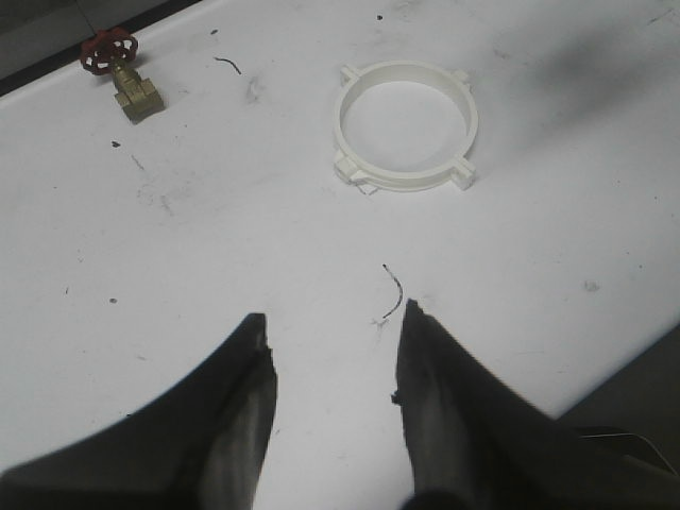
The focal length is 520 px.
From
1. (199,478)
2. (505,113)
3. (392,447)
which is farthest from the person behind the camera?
(505,113)

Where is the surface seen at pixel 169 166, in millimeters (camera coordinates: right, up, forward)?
(-145, 55, 441)

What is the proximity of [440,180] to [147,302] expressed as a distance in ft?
0.80

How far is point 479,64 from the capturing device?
0.47m

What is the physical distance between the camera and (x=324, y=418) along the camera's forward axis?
348 millimetres

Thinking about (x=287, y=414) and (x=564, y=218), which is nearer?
(x=287, y=414)

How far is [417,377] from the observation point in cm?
10.8

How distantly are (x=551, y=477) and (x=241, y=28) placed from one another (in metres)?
0.51

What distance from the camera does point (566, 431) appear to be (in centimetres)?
7.4

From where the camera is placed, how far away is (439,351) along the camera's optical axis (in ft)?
0.33

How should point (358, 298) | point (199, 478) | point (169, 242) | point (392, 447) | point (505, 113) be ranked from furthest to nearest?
point (505, 113)
point (169, 242)
point (358, 298)
point (392, 447)
point (199, 478)

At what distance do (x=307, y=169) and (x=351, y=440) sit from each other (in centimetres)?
21.2

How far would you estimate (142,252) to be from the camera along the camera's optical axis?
40.8 cm

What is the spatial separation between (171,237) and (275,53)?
201 millimetres

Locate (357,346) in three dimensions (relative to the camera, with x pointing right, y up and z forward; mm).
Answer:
(12, -82, 368)

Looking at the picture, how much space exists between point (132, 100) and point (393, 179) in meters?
0.23

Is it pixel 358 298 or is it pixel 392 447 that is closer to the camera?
pixel 392 447

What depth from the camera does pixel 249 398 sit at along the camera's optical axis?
95 mm

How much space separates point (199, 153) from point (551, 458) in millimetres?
418

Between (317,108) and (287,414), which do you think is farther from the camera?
(317,108)

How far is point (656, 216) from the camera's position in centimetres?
39.9

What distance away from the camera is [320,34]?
19.57 inches

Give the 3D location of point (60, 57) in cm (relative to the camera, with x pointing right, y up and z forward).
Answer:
(-26.7, 16.5, 49.9)
